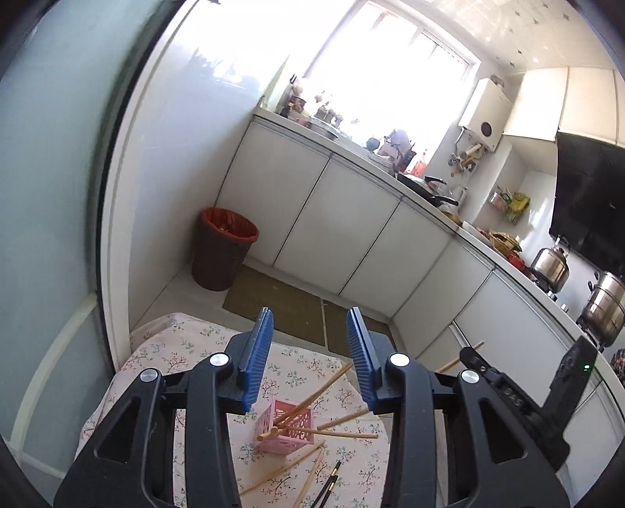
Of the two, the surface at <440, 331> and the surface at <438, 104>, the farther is the surface at <438, 104>.
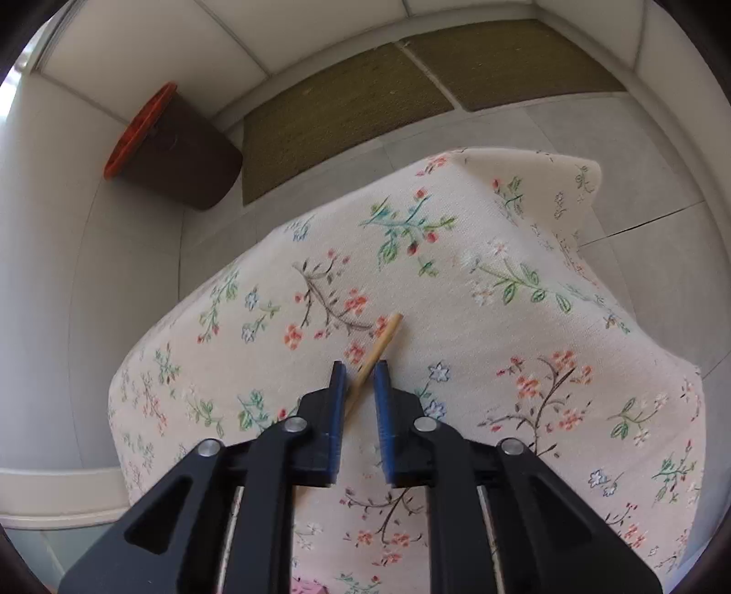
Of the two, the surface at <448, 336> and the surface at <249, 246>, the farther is the surface at <249, 246>.
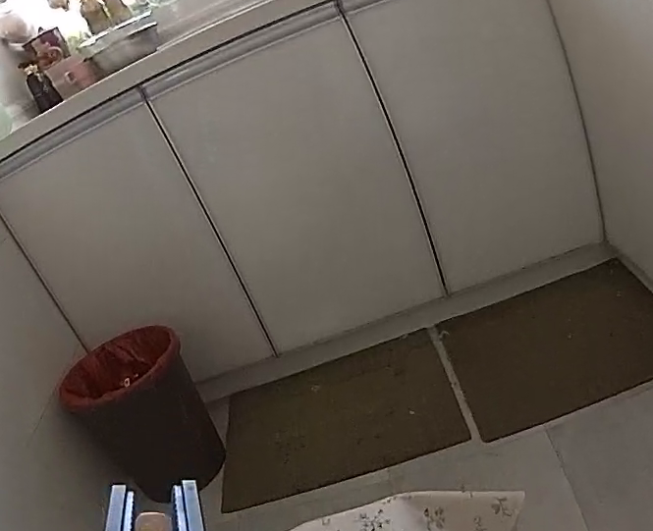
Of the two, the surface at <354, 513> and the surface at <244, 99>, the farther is the surface at <244, 99>.
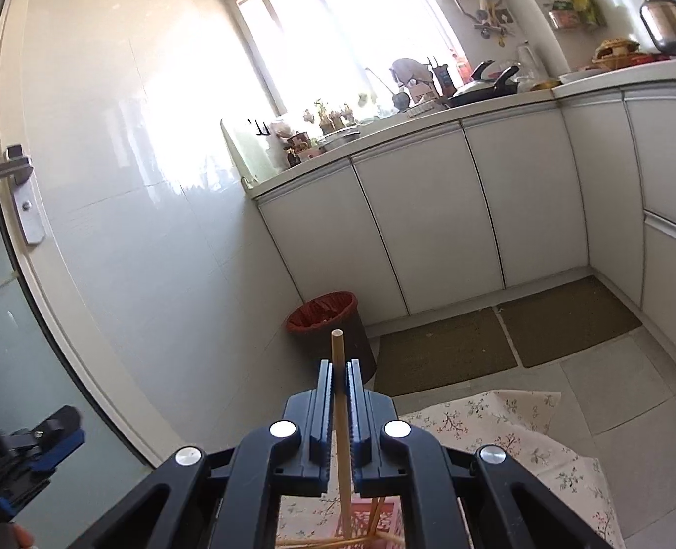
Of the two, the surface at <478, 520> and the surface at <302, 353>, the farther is the surface at <302, 353>.
